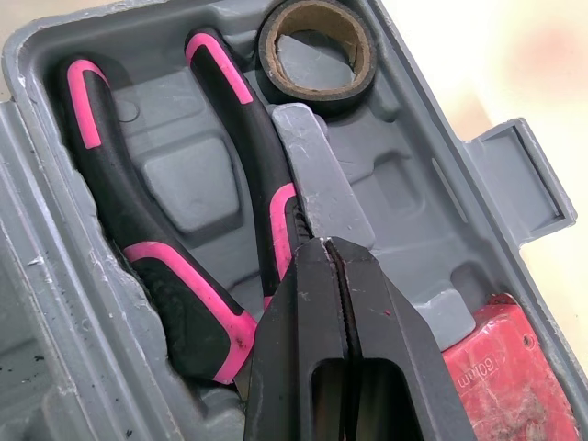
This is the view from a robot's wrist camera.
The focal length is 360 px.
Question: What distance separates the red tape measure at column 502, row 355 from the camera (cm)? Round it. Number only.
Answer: 11

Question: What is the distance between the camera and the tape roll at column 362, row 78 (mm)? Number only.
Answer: 119

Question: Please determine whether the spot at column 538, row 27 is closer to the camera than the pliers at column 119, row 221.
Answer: nope

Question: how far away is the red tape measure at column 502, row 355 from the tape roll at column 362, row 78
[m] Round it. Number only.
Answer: 0.10

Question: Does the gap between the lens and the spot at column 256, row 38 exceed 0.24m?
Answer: nope

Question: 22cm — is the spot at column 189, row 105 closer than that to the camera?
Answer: yep

